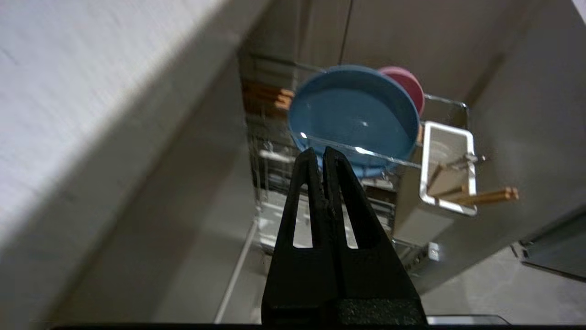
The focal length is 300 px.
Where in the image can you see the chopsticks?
(487, 197)

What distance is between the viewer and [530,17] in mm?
470

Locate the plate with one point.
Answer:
[355,119]

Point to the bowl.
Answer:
(405, 82)
